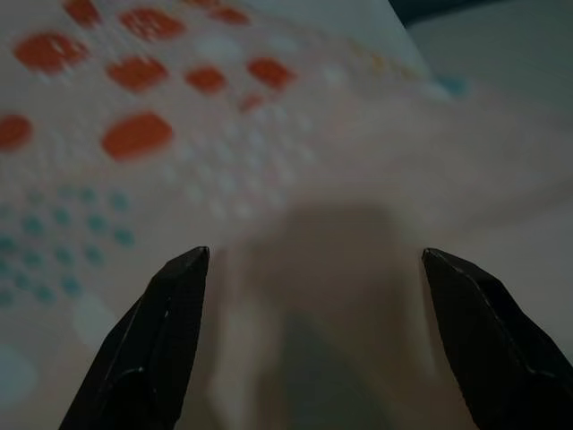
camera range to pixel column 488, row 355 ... 78 millimeters.
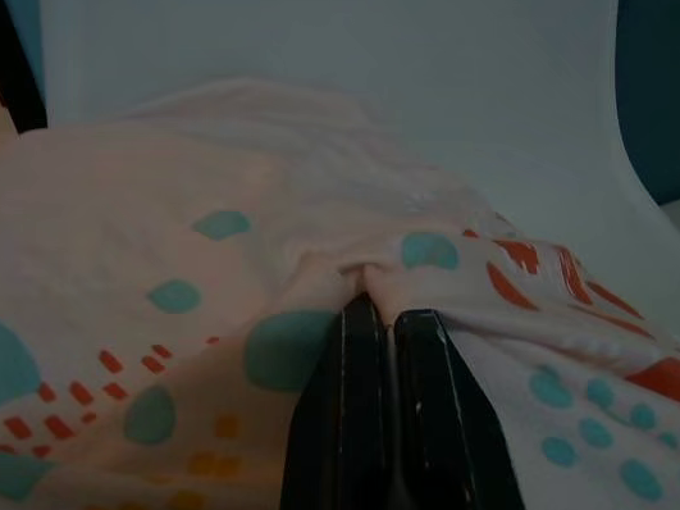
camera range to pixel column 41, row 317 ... 127 millimeters.
